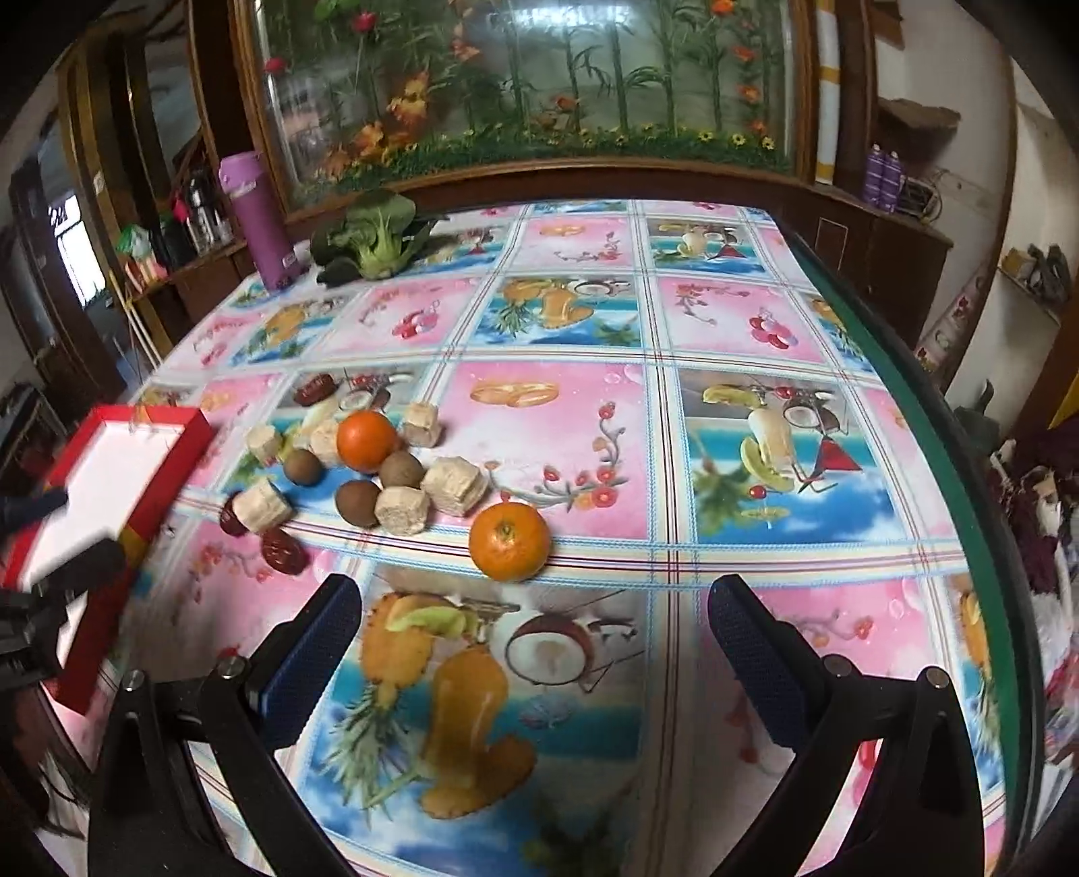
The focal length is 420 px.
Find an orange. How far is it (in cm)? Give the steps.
Pixel: (507, 537)
Edges: (469, 541), (550, 541)
Size in the image = 550 − 469 = 81 px
Actual size ≈ 3.1 cm
Depth = focal length × actual size ÷ size in the image = 420 × 3.1 ÷ 81 = 16.1 cm
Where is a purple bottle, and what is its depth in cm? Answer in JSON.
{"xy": [245, 181], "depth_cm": 34.0}
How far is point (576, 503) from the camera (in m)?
0.185
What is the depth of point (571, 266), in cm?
36.4
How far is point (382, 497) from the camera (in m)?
0.173
